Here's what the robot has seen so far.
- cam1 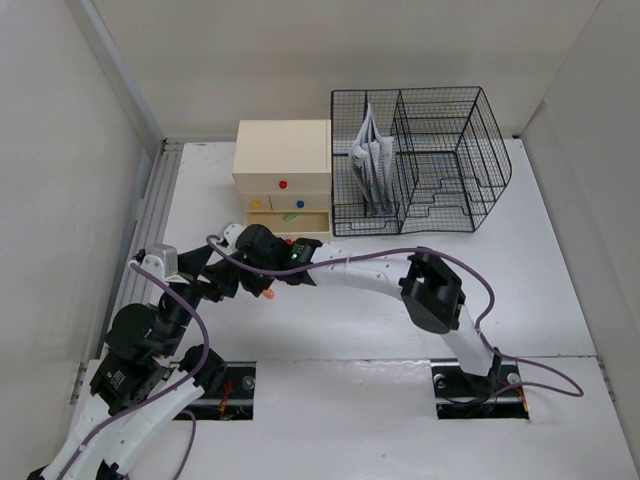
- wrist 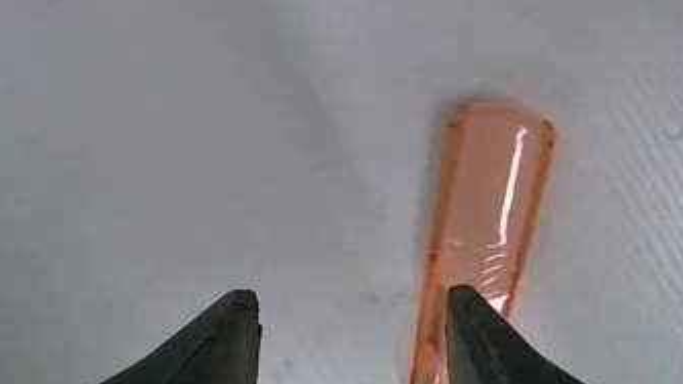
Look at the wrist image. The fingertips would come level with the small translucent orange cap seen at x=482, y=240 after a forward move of 4 cm.
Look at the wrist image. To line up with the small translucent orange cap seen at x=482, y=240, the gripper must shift right.
